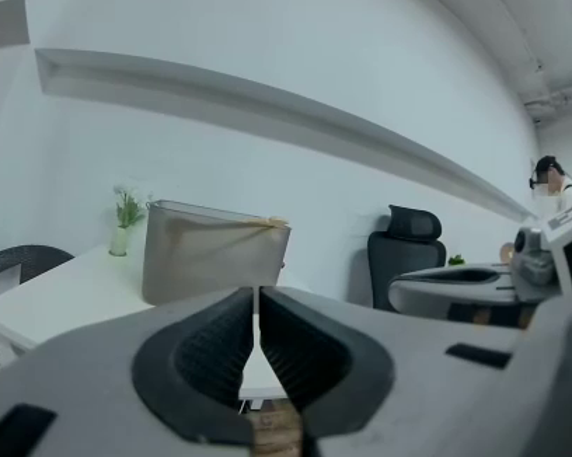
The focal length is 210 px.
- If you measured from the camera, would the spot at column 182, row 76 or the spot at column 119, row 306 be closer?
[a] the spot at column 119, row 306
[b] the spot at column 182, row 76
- [a]
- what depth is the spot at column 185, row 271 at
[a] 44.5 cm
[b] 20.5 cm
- [a]
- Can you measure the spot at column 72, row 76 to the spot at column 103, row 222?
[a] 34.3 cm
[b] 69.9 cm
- [b]
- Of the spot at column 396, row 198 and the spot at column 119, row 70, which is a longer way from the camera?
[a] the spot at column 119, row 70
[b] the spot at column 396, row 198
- [b]
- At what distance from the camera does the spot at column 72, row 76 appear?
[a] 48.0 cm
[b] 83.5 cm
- [a]
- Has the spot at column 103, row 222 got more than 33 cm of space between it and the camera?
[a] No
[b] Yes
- [b]
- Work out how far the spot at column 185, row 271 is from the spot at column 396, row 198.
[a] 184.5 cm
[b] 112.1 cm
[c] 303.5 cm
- [b]
